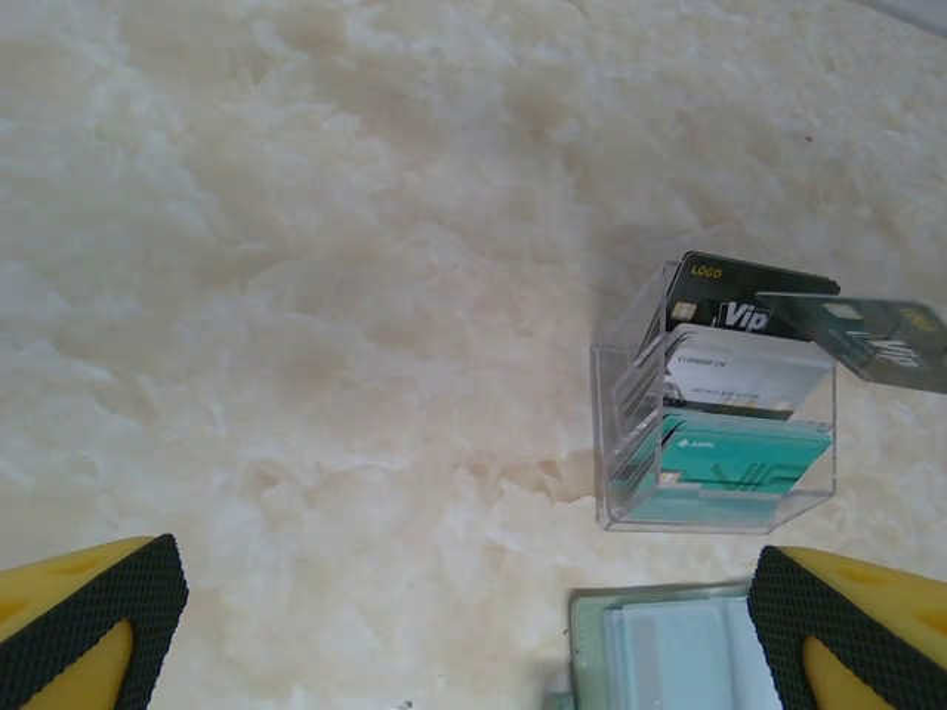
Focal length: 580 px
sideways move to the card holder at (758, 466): 13.8 cm to the right
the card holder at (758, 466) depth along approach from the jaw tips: 15.7 cm
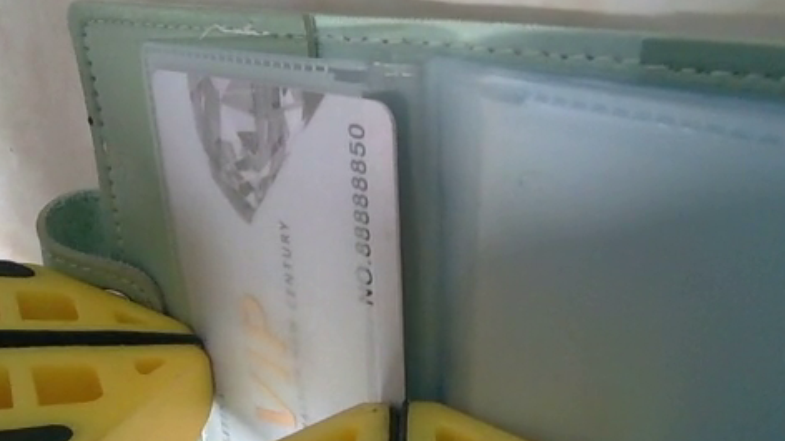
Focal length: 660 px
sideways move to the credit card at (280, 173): 1.8 cm to the left
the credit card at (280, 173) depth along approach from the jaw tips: 2.0 cm
